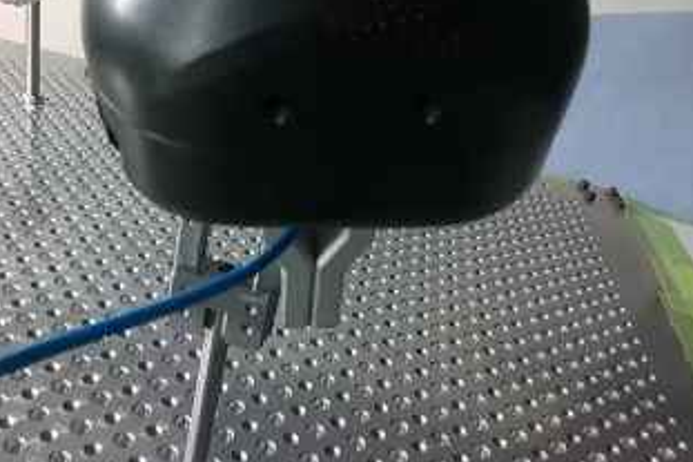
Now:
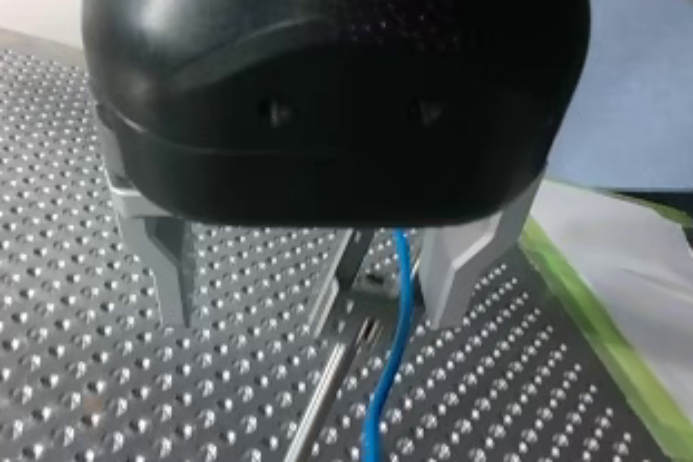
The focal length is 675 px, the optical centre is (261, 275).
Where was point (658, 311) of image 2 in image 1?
out of view
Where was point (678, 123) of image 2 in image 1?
out of view
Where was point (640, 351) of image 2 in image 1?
out of view
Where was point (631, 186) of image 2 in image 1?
out of view
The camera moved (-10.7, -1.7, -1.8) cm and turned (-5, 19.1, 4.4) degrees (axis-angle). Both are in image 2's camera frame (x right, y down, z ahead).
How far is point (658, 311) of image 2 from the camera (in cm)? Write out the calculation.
Match in image 1: out of view, so can't triangulate
Depth by eye ≈ 57.3 cm
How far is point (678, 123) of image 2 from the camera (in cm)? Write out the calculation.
Match in image 1: out of view, so can't triangulate
Depth by eye ≈ 92.2 cm
